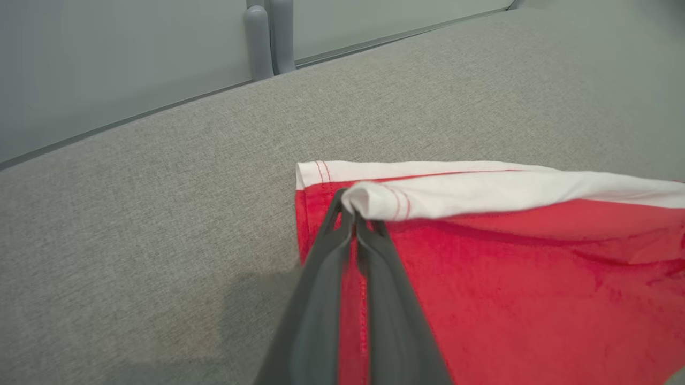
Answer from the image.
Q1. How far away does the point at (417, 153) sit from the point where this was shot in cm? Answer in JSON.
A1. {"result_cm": 20.6}

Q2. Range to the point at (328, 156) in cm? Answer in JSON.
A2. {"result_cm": 18.5}

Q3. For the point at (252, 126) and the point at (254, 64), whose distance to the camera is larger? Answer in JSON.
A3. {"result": "point at (254, 64)"}

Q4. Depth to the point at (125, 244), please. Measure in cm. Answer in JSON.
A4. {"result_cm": 13.3}

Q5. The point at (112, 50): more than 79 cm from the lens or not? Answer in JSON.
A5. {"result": false}

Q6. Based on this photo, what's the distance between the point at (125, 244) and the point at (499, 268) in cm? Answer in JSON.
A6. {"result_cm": 21.7}

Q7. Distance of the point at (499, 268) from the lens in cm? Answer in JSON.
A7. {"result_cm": 16.5}

